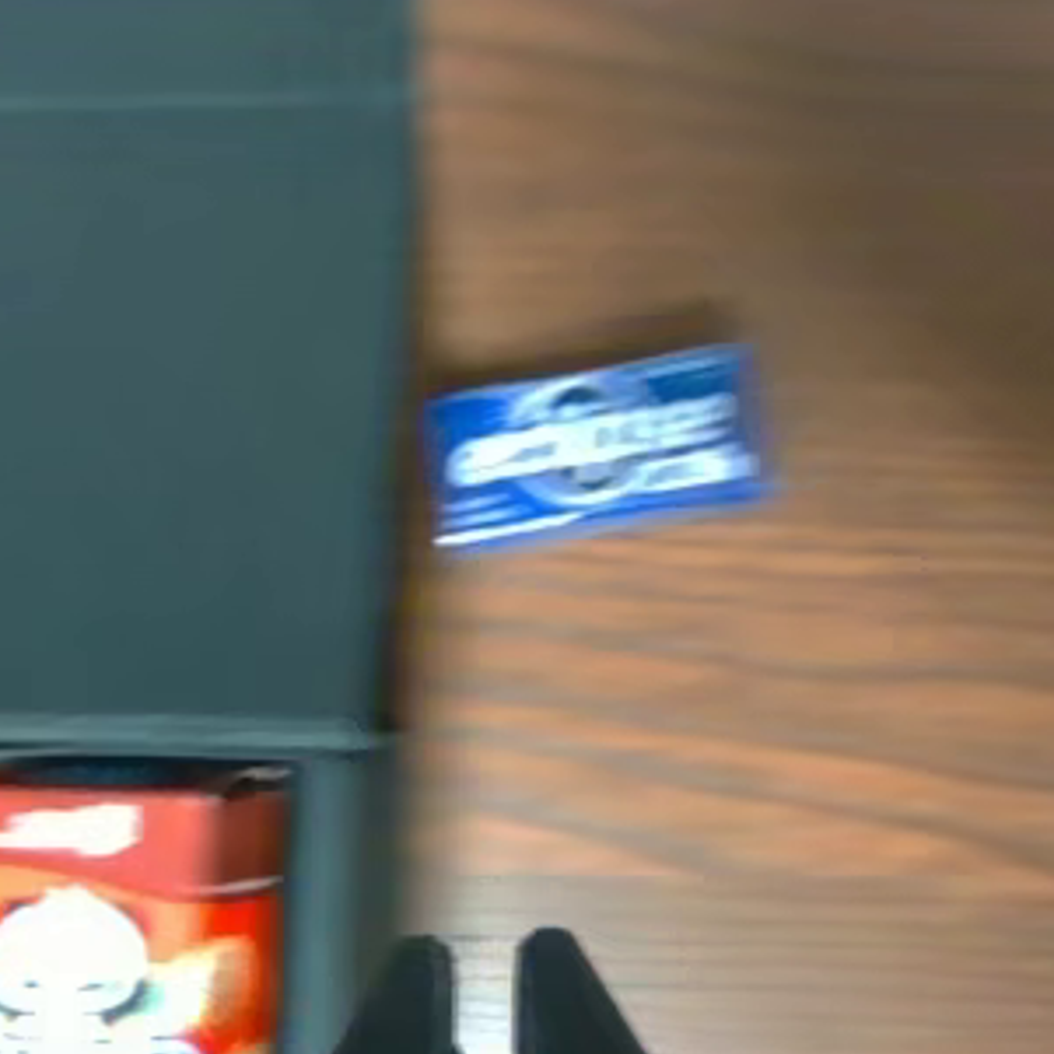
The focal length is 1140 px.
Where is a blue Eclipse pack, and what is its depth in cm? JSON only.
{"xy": [607, 446], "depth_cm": 27.0}
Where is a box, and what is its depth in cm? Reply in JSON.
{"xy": [103, 887], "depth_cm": 24.4}
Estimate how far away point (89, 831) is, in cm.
24.6
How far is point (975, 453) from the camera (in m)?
0.289
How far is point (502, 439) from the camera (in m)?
0.271
